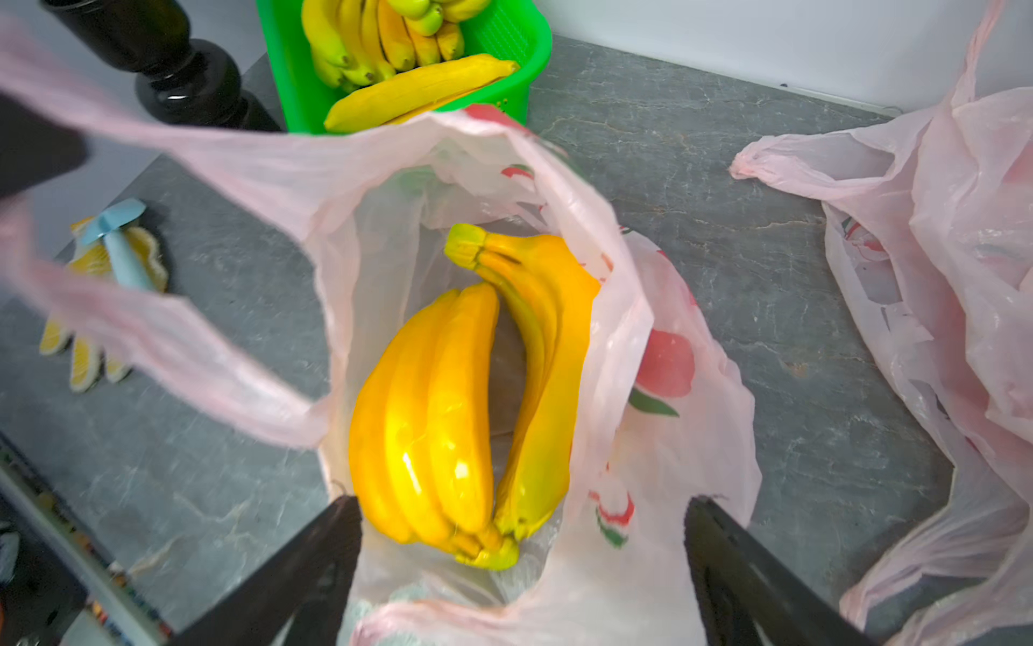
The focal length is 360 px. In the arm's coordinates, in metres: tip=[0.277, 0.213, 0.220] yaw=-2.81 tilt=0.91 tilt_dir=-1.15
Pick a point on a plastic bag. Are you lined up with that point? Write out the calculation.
Plastic bag: pixel (923, 182)
Where the gripper would land if lowered straight down: (550, 505)
Gap right in the image: about 0.303 m
Gap up in the image: about 0.220 m
Image right, in the arm's axes = (cos(yaw), sin(yaw)) = (cos(-2.81), sin(-2.81)) = (-0.946, -0.326)
Image up, in the arm's axes = (-sin(yaw), cos(yaw)) = (0.326, -0.946)
Move = gap right * image right + gap up * image up = 0.303 * (-0.946, -0.326) + 0.220 * (0.326, -0.946) = (-0.215, -0.307) m
New position = tip + move = (0.277, 0.213) + (-0.215, -0.307) = (0.062, -0.094) m
Length of the move = sqrt((-0.215)^2 + (-0.307)^2) = 0.375 m
Lined up (within 0.02 m)? 0.375 >= 0.02, so no
